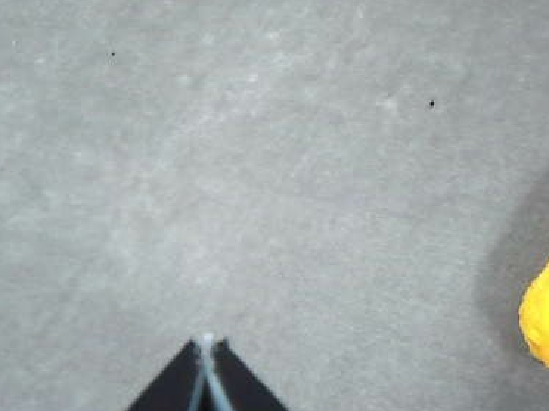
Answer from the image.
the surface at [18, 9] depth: 49.2 centimeters
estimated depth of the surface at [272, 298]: 32.6 centimeters
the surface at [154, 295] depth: 33.8 centimeters
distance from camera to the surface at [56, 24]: 47.4 centimeters
